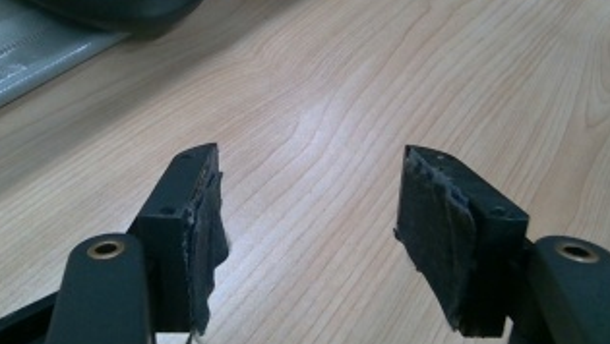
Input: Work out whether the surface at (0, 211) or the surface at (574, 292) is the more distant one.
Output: surface at (0, 211)
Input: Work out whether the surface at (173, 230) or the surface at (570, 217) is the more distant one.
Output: surface at (570, 217)
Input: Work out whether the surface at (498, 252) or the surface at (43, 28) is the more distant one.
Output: surface at (43, 28)
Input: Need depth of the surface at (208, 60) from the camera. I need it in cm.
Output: 23.1
